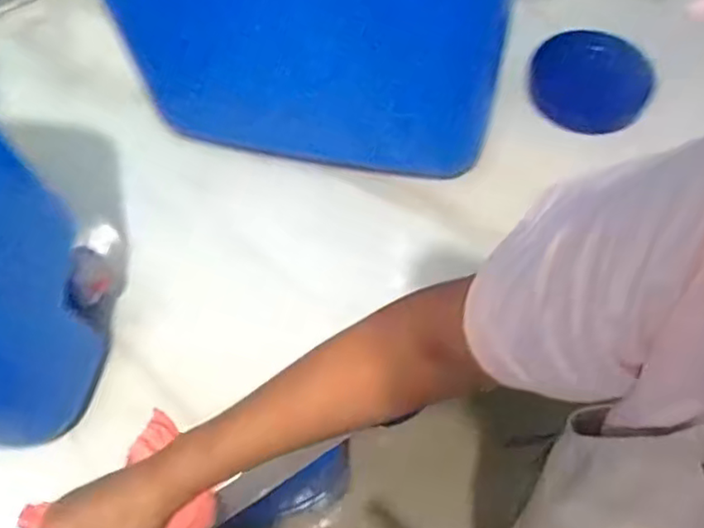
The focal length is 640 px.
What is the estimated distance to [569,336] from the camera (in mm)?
274

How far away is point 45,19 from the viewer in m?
0.73

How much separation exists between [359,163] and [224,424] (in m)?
0.27

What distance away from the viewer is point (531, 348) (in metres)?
0.31

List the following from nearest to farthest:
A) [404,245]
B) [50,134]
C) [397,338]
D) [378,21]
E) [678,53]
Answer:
[397,338], [378,21], [404,245], [50,134], [678,53]

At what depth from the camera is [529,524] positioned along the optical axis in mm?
460

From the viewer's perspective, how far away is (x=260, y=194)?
60.5 cm

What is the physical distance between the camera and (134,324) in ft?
1.85

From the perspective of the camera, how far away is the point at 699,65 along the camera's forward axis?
0.74 meters

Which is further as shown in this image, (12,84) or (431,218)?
(12,84)

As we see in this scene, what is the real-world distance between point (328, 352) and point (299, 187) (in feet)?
0.74

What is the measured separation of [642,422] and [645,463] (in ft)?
0.09

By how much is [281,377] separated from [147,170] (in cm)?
30.2

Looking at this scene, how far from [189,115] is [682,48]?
0.56 metres

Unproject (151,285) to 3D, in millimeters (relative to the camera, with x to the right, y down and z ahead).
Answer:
(-178, 19, 579)

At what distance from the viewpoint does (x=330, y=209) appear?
58.6cm

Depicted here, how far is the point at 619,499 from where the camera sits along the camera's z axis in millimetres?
316

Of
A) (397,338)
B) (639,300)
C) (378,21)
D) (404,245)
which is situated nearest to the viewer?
(639,300)

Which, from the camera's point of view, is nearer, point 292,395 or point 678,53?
point 292,395

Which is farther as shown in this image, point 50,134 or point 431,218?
point 50,134

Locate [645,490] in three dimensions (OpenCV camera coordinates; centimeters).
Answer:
(13.6, 10.5, 29.5)

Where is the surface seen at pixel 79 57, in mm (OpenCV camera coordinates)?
(-295, -223, 702)

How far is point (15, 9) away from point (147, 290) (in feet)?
1.31
